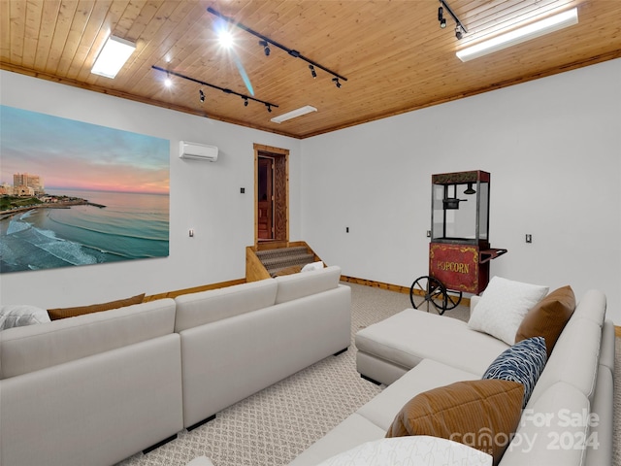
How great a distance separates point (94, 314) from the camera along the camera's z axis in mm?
1626

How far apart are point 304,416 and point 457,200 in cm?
320

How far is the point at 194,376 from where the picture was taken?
1.90m

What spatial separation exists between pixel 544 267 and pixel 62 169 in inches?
250

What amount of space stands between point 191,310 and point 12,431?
2.91 feet

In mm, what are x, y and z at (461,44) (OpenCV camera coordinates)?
(1578, -1973, 3215)

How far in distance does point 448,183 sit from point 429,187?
40.5 inches

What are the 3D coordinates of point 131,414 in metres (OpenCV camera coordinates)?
(-0.95, 0.96, 1.64)

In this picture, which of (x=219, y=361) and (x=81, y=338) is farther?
(x=219, y=361)

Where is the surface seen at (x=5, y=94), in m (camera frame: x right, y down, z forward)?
(-3.58, -1.62, 3.60)

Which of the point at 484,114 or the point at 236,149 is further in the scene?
the point at 236,149

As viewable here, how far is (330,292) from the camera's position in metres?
2.81

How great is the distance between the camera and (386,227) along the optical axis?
5539 millimetres

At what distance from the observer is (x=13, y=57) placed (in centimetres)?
347

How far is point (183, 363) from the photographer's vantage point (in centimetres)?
185

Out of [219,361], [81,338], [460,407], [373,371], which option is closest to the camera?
[460,407]

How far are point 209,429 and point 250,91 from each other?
419 centimetres

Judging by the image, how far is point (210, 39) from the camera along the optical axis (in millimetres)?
3094

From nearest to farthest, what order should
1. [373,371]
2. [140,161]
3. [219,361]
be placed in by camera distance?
[219,361] < [373,371] < [140,161]

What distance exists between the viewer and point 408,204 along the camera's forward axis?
17.2ft

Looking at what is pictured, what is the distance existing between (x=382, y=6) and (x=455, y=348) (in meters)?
2.78

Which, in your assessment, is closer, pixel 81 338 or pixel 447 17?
pixel 81 338

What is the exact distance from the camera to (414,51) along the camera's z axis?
3.36 metres
